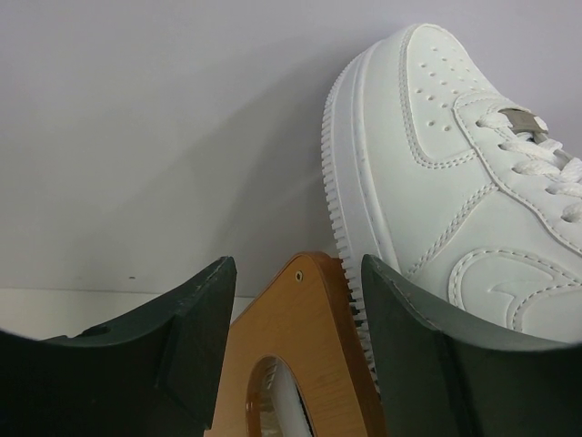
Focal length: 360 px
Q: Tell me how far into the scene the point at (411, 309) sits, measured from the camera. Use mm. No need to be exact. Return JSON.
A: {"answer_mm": 87}
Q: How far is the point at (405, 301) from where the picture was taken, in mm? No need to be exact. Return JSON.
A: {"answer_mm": 93}
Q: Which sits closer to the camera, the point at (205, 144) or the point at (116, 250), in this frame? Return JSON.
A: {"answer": "point at (205, 144)"}
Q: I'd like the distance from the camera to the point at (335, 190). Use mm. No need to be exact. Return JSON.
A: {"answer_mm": 168}
